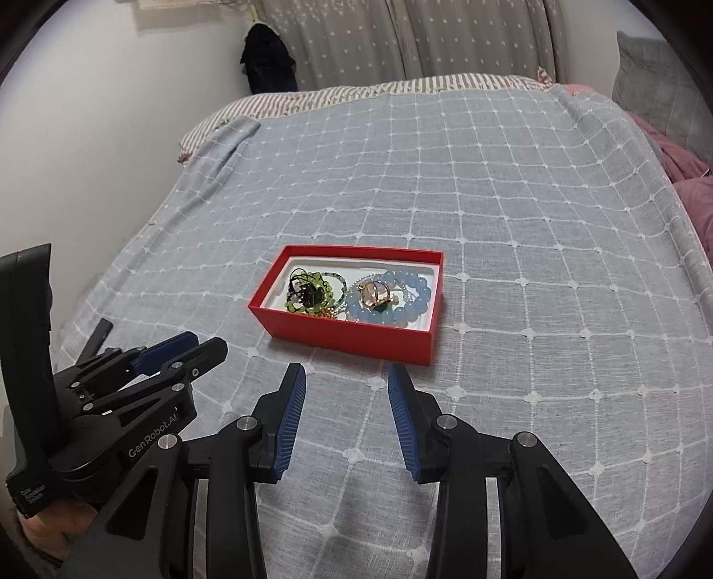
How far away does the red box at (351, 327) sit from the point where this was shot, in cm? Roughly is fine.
23cm

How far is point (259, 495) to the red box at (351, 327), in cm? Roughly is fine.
17cm

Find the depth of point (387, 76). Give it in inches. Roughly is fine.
65in

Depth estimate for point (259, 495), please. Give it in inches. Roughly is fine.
7in

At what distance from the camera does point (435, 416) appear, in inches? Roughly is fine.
3in

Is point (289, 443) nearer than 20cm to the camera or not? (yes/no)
Yes

